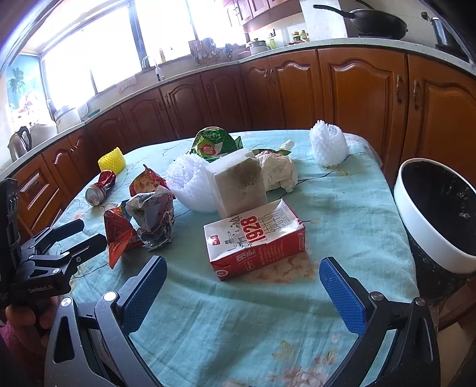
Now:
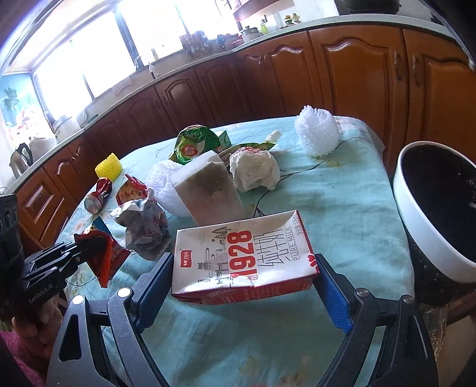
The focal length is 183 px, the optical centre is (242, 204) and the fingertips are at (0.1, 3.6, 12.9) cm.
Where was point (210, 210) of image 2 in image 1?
[241, 203]
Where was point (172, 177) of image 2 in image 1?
[209, 167]
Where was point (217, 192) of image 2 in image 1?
[249, 186]
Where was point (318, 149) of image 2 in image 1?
[330, 159]
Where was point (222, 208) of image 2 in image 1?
[251, 202]
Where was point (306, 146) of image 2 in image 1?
[319, 156]
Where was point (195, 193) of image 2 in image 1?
[231, 185]
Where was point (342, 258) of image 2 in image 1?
[357, 248]
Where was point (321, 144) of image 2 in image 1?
[333, 155]
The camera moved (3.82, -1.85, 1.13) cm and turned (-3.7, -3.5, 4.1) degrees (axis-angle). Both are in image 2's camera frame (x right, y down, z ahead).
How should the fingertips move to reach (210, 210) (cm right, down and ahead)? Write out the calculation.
In image 1: (241, 203)
Lens distortion: small
Corrected for the turn = (241, 203) rotated by (3.7, 3.5, -4.1) degrees = (252, 191)
Shift in x = 252 − 210 = 42 px
Pixels from centre = 252 − 242 = 10 px
Depth = (focal length × move right − pixels from centre × move ahead) ÷ shift = (183 × 3.82 − 10 × 1.13) ÷ 42 = (699.06 − 11.3) ÷ 42 = 687.76 ÷ 42 = 16.4 cm
Right of the camera = (x − centre x) × depth ÷ focal length = (210 − 242) × 16.4 ÷ 183 = -2.9 cm
Down from the camera = (y − centre y) × depth ÷ focal length = (210 − 204) × 16.4 ÷ 183 = 0.5 cm
Offset = (right, down, depth) − fingertips = (-2.9, 0.5, 16.4) − (0.1, 3.6, 12.9) = (-3.0, -3.1, 3.5) cm
If I closed now, would that point be between the fingertips? no
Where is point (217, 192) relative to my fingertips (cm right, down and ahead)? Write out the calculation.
In image 1: (249, 186)
Lens distortion: small
Corrected for the turn = (249, 186) rotated by (3.7, 3.5, -4.1) degrees = (259, 173)
Shift in x = 259 − 217 = 42 px
Pixels from centre = 259 − 242 = 17 px
Depth = (focal length × move right − pixels from centre × move ahead) ÷ shift = (183 × 3.82 − 17 × 1.13) ÷ 42 = (699.06 − 19.21) ÷ 42 = 679.85 ÷ 42 = 16.2 cm
Right of the camera = (x − centre x) × depth ÷ focal length = (217 − 242) × 16.2 ÷ 183 = -2.2 cm
Down from the camera = (y − centre y) × depth ÷ focal length = (192 − 204) × 16.2 ÷ 183 = -1.1 cm
Offset = (right, down, depth) − fingertips = (-2.2, -1.1, 16.2) − (0.1, 3.6, 12.9) = (-2.3, -4.7, 3.3) cm
If I closed now, would that point be between the fingertips? no
